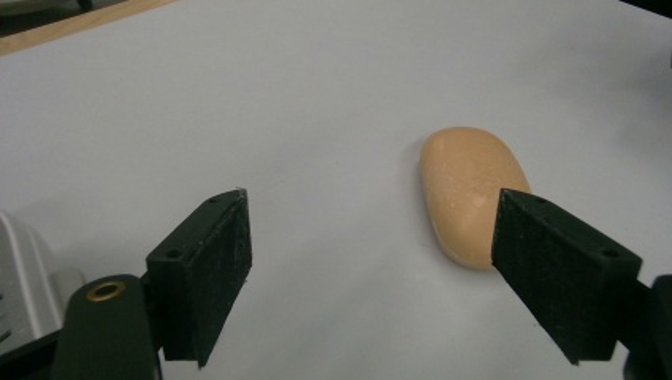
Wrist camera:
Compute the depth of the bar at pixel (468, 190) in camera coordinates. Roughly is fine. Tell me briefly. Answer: It's about 180 mm away.
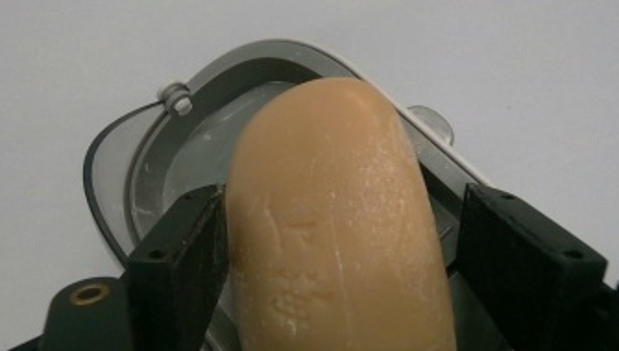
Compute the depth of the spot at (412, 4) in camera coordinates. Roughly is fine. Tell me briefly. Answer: It's about 202 mm away.
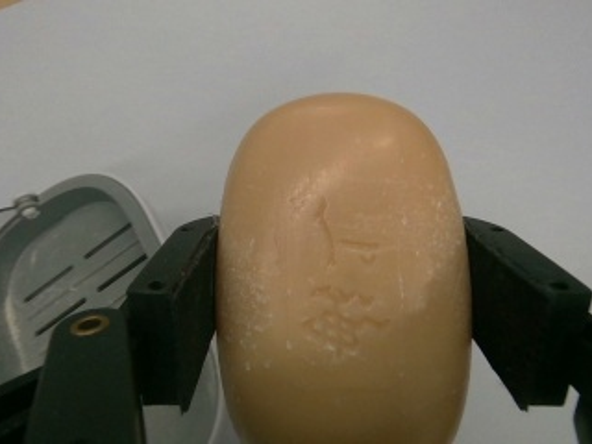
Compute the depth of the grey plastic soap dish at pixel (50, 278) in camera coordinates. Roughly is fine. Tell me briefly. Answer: It's about 169 mm away.
